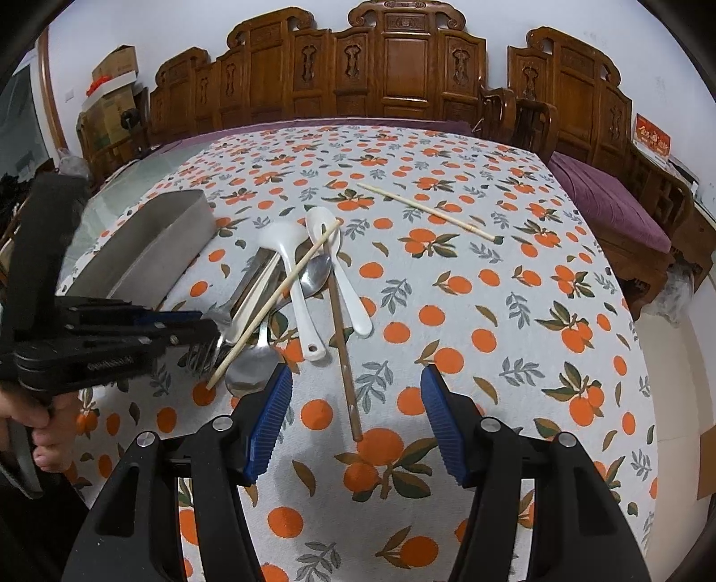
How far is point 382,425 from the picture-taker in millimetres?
158

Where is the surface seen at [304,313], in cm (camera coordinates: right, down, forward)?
(-4.0, 0.9, 21.4)

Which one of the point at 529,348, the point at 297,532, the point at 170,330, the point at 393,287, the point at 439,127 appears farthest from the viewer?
the point at 439,127

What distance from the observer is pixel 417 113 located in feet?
3.21

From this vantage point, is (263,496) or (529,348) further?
(529,348)

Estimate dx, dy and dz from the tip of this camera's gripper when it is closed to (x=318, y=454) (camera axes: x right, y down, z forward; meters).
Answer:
(-0.024, 0.055, 0.018)

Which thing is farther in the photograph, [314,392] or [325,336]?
[325,336]

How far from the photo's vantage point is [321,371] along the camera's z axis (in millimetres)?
184

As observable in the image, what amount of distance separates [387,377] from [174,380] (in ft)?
0.55

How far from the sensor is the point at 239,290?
23.2cm

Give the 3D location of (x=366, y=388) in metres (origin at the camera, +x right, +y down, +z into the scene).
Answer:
(0.007, 0.056, 0.175)

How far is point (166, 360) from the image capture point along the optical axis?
0.19 meters

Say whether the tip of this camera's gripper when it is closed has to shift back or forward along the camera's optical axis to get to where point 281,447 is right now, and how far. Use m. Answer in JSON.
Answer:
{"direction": "forward", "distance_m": 0.021}

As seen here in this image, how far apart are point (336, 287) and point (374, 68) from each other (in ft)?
4.04

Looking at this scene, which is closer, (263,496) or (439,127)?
(263,496)

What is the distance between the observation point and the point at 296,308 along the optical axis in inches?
8.54

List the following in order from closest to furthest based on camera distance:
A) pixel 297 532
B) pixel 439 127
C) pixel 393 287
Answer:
pixel 297 532
pixel 393 287
pixel 439 127

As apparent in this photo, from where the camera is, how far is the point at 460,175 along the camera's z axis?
0.37 metres

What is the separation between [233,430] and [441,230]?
0.886 ft

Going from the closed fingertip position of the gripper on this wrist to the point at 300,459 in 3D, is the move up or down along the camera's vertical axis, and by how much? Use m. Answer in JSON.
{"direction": "down", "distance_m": 0.059}

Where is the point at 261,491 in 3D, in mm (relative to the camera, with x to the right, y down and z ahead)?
(-58, 115, 131)

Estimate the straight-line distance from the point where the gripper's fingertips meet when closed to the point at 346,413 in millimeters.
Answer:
49

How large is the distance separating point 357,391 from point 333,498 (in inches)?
2.84

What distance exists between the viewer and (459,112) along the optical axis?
36.24 inches

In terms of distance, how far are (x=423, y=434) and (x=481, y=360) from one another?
69 mm

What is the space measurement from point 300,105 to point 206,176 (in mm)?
955

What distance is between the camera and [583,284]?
22.2 centimetres
